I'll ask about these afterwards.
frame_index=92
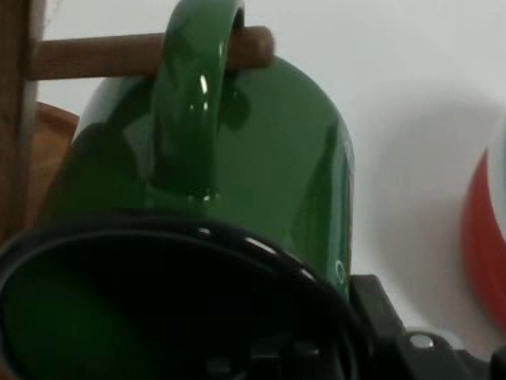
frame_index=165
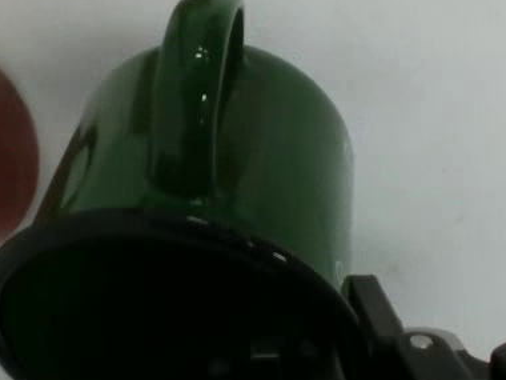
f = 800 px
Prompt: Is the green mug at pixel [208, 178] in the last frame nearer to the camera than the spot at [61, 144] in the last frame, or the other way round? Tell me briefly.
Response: Closer: the green mug at pixel [208, 178] in the last frame

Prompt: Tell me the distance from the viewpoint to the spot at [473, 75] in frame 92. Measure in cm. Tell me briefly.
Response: Its depth is about 49.1cm.

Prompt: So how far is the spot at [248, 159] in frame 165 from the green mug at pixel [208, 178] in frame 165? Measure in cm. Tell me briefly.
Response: They're about 1.7cm apart.

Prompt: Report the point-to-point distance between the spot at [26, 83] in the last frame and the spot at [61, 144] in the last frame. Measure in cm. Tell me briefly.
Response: 2.6cm or so.

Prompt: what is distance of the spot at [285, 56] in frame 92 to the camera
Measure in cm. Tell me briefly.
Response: 44.8cm or so.

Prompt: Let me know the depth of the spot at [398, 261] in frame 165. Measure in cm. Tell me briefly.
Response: I'd estimate 28.9cm.

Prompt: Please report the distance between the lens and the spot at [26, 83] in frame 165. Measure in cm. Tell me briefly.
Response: Estimated at 30.3cm.

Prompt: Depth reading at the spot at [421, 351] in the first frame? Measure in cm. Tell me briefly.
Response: The camera is 14.8cm from the spot at [421, 351] in the first frame.

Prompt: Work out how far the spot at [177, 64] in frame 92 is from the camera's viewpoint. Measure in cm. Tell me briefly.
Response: That's 15.6cm.

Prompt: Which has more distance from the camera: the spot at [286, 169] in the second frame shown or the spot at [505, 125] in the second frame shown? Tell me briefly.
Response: Farther: the spot at [505, 125] in the second frame shown

